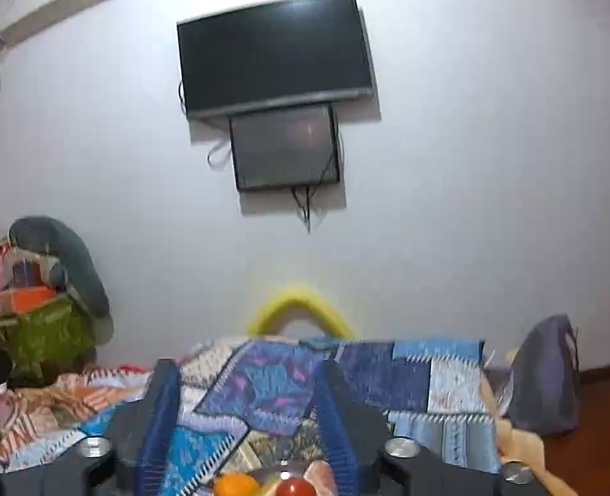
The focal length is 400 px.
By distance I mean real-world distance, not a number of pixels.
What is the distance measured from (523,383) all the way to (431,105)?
111.2cm

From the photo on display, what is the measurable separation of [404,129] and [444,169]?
211 millimetres

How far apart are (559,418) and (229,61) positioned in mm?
1846

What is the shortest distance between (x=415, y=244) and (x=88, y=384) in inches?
49.23

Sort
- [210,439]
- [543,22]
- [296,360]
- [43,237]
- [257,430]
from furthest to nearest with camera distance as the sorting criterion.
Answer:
1. [43,237]
2. [543,22]
3. [296,360]
4. [257,430]
5. [210,439]

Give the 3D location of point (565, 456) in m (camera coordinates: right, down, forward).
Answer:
(1.021, 0.735, 1.120)

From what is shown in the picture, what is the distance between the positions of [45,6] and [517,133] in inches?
86.36

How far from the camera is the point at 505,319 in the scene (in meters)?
1.510

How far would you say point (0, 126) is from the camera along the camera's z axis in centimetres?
165.1

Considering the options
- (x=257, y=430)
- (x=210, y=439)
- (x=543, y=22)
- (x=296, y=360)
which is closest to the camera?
(x=210, y=439)

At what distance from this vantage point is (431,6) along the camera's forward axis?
4.391ft

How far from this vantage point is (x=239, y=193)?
1.570 m

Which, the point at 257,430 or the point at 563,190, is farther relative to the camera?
the point at 563,190

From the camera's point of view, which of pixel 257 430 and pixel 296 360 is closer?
pixel 257 430

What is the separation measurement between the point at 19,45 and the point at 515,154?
2.454 metres

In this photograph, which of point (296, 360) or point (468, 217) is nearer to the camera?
point (296, 360)

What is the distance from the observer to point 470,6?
1.315 m

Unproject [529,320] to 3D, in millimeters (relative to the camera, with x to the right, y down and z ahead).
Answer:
(967, 283, 1496)

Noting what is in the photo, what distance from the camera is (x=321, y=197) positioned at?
1.531m

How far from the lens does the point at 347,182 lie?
1.508 m

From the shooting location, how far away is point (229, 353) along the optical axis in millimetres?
822

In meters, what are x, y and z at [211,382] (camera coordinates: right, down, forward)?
(-0.178, 0.263, 0.738)

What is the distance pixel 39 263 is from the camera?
1501mm
